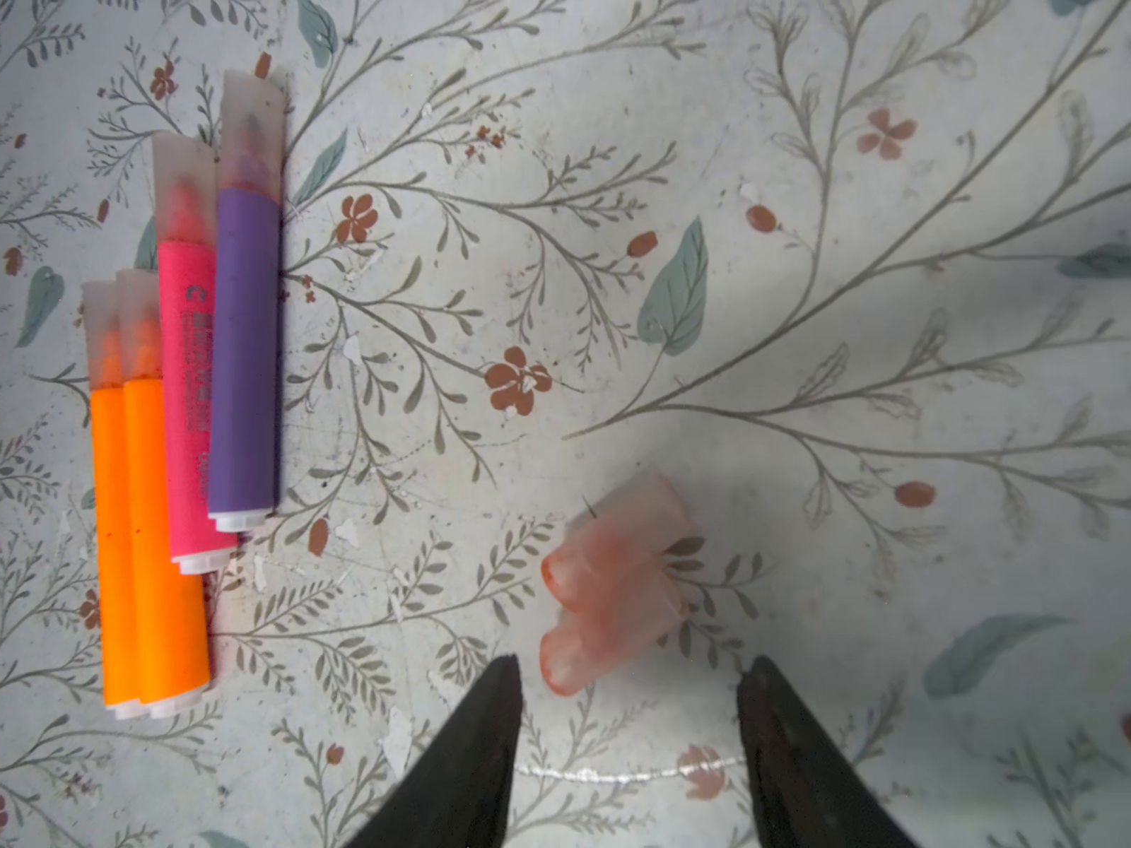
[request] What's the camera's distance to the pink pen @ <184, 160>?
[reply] 15.7 centimeters
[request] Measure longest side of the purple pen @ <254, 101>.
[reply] 13.5 centimeters
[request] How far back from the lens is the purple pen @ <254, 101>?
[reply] 15.1 centimeters
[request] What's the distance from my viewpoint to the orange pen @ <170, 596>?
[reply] 14.7 centimeters
